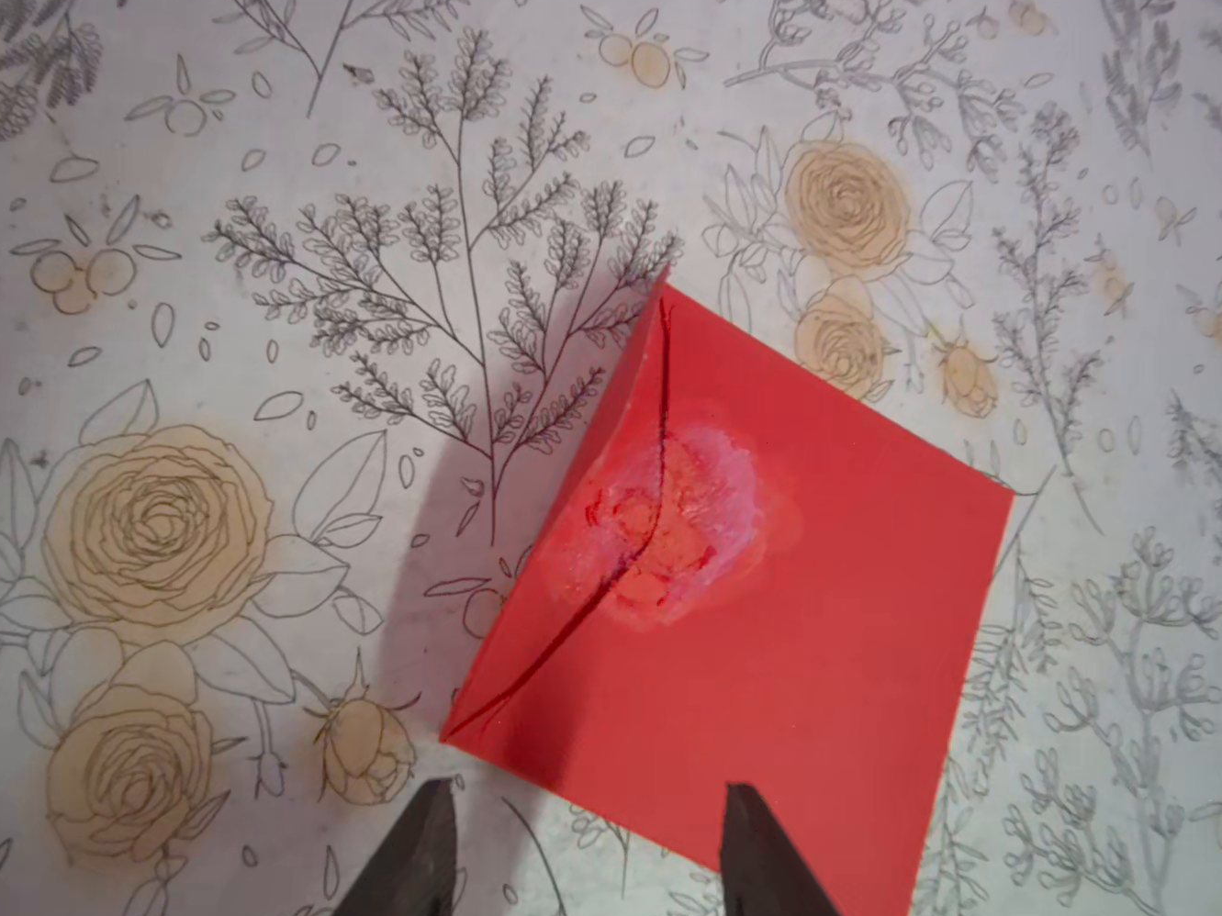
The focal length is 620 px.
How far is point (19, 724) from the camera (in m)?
0.104
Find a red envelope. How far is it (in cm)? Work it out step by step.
Location: (734, 631)
Opposite edges: (667, 847), (876, 413)
Size in the image = sqrt((876 - 667)**2 + (847 - 413)**2) = 482 px
Actual size ~ 9.5 cm
Distance = focal length * actual size / size in the image = 620 * 9.5 / 482 = 12.2 cm
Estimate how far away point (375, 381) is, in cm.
12.8
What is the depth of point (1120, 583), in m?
0.162
